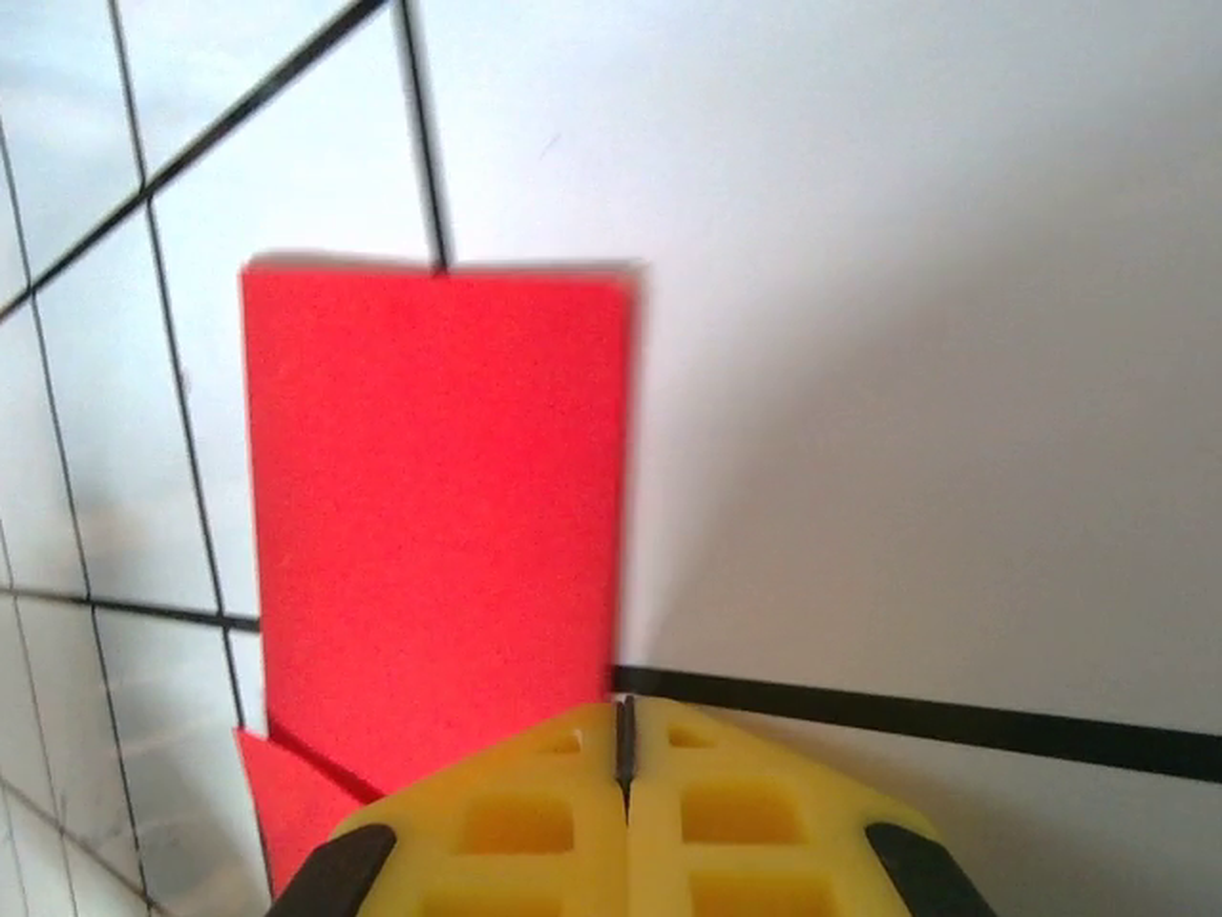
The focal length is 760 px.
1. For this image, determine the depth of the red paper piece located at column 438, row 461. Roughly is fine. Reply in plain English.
0.11 m from the camera.
